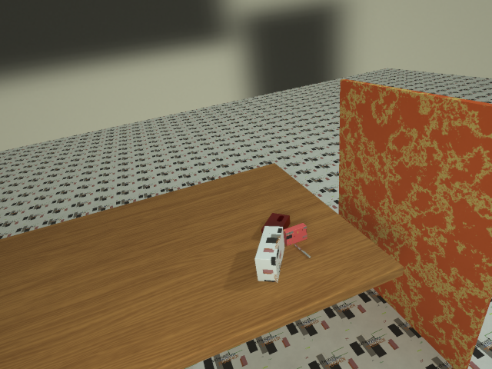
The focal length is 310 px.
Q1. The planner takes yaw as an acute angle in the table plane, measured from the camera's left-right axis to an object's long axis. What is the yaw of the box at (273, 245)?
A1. 76°

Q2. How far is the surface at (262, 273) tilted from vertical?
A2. 0°

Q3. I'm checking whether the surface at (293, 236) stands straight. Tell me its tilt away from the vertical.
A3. 0°

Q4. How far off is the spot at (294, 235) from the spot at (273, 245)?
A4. 0.11 m

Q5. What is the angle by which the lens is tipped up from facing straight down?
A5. 62°

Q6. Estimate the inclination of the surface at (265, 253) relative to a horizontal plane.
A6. 0°

